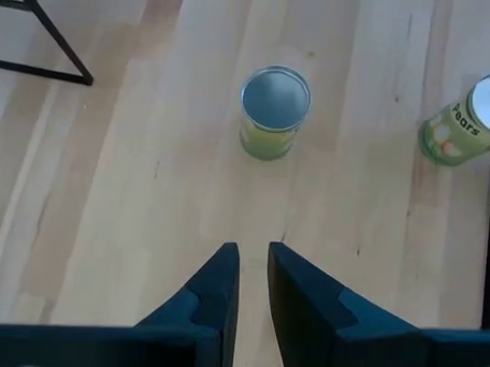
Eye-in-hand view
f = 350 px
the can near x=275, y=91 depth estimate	33.9 cm
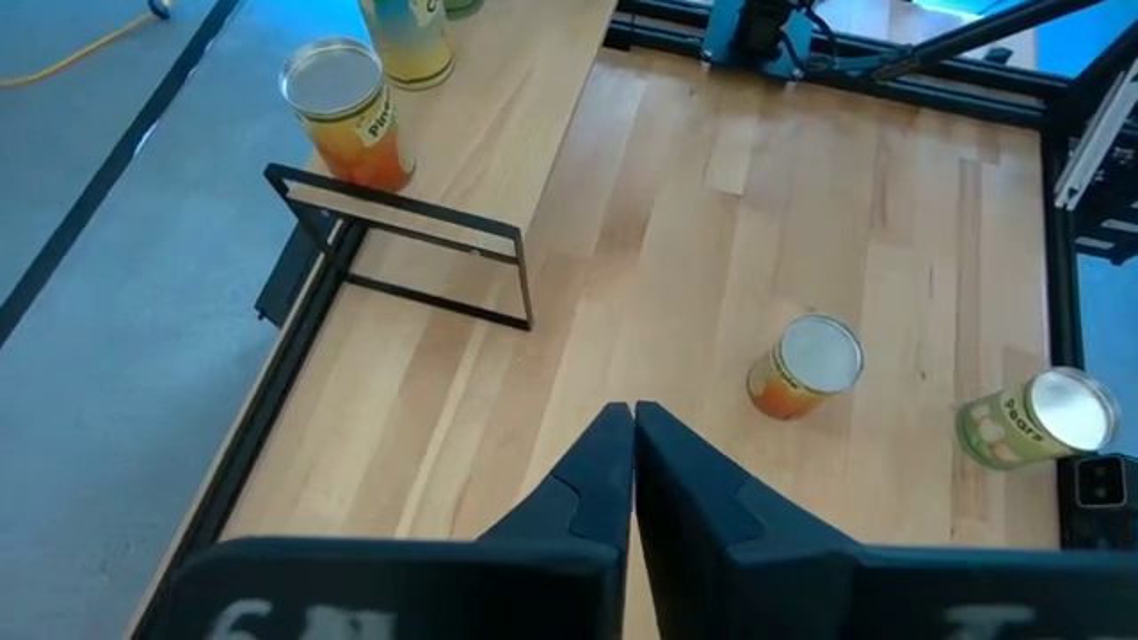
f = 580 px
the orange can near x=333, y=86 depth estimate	38.5 cm
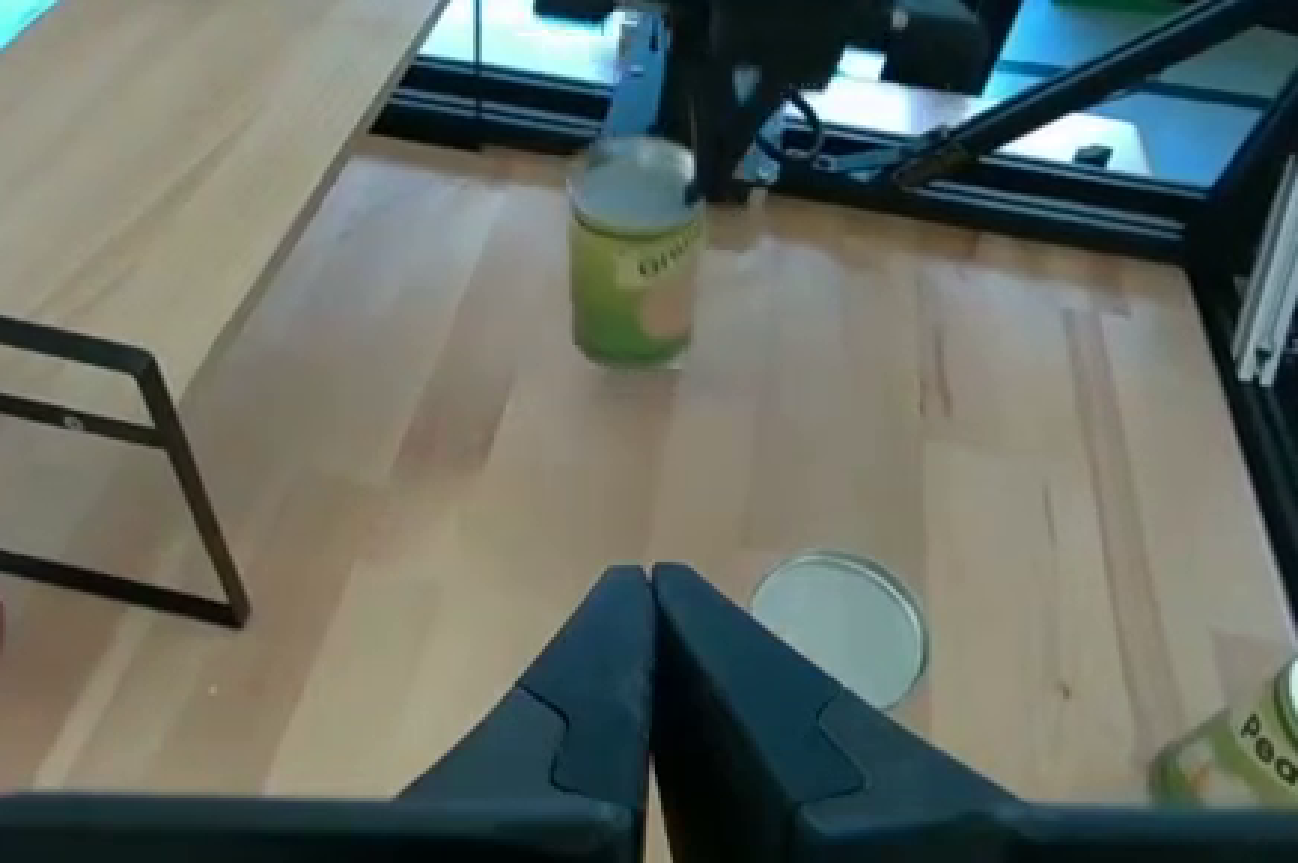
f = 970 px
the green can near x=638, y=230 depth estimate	47.1 cm
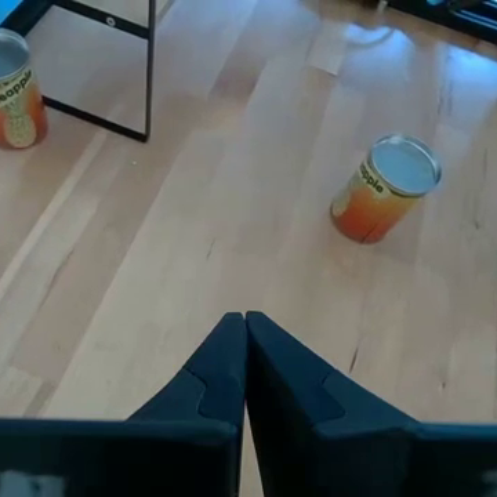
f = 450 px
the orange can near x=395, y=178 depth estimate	39.9 cm
